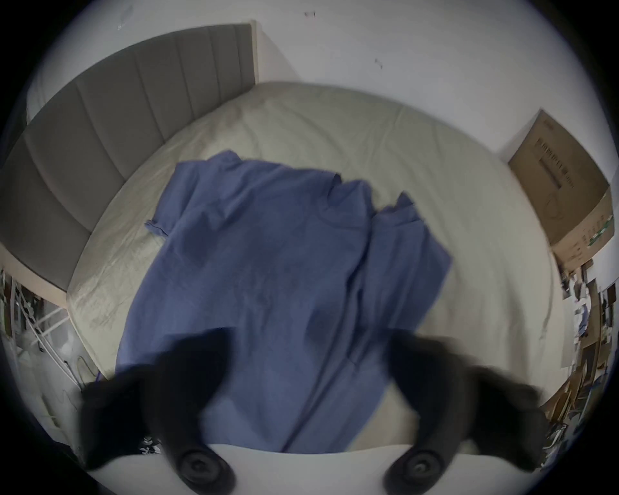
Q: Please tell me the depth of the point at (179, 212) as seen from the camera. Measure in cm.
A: 21.3 cm
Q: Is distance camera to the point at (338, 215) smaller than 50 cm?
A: yep
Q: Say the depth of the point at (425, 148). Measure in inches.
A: 13.0 in
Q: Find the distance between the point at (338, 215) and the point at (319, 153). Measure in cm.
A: 13.6 cm
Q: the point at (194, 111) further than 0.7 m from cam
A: nope
